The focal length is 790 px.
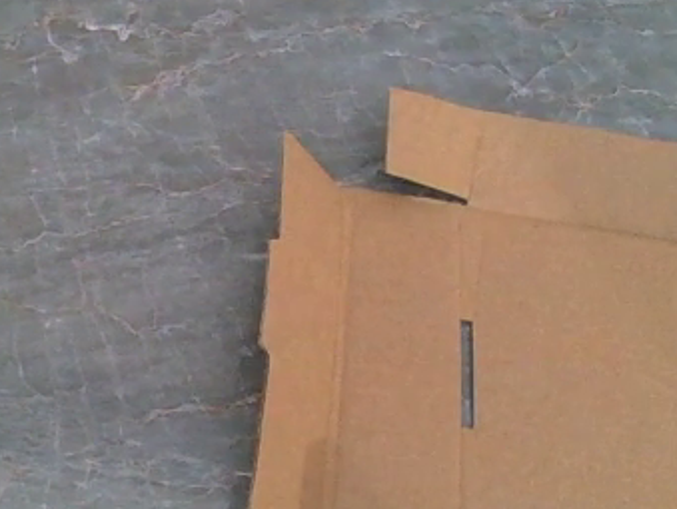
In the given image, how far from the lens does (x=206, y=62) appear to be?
0.32 metres

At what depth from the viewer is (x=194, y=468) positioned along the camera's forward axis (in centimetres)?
23.4

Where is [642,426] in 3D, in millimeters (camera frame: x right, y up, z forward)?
(101, -59, 279)

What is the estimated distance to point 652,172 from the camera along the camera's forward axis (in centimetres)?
34.3

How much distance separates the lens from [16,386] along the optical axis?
0.23 m

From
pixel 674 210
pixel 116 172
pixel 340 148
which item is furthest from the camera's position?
pixel 674 210

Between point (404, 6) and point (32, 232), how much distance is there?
19.5cm

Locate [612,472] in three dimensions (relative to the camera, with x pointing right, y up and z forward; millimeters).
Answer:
(88, -72, 267)

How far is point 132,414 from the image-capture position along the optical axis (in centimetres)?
23.8

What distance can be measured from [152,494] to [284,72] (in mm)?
180

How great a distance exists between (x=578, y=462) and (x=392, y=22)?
19.9 cm

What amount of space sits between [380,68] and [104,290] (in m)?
0.15

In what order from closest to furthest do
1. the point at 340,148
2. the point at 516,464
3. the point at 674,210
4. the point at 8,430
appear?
the point at 8,430, the point at 516,464, the point at 340,148, the point at 674,210

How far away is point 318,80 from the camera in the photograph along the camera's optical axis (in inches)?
12.96

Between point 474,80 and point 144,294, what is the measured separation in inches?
6.78

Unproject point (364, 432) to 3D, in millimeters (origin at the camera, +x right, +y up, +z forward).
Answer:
(8, -57, 254)

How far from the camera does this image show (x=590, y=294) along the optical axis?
304mm

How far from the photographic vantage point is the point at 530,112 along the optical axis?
0.35 metres

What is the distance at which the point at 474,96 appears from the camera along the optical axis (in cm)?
34.5

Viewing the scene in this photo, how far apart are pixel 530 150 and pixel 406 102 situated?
2.39 inches

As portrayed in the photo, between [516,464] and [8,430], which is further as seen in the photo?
[516,464]

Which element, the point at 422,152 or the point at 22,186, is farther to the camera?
the point at 422,152

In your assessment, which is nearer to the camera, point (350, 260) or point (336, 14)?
point (350, 260)
